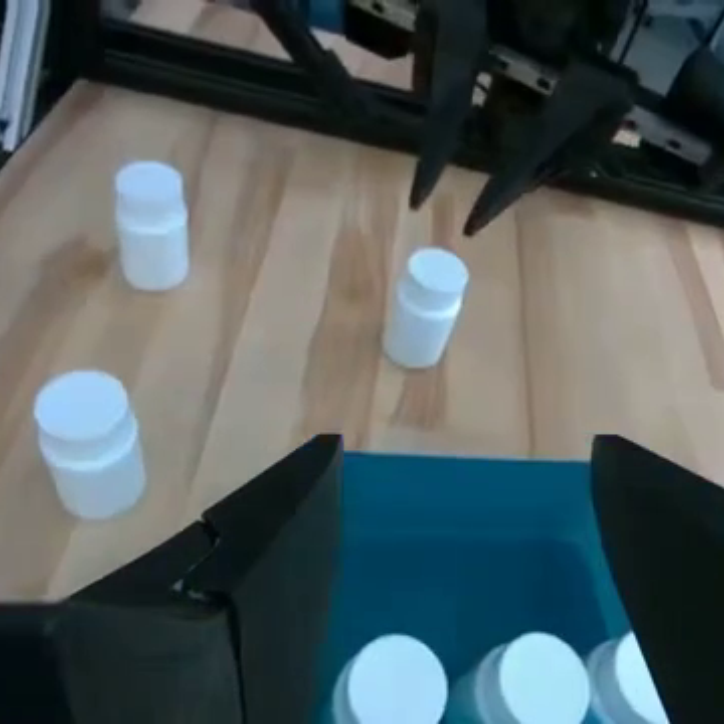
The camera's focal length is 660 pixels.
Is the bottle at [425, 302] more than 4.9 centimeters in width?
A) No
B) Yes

A

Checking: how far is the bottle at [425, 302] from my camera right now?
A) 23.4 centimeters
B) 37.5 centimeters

B

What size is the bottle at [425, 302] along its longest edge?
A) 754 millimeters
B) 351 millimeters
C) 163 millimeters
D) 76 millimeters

D

